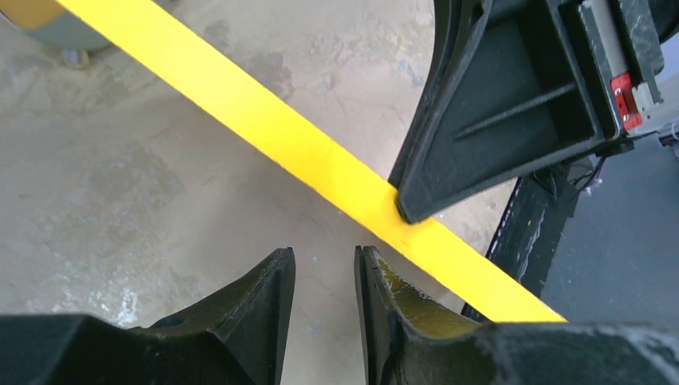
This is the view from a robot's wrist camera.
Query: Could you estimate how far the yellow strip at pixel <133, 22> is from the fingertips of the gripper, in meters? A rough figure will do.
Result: 0.11
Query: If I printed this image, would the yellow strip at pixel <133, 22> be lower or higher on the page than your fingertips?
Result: higher
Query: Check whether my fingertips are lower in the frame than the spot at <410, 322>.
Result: no
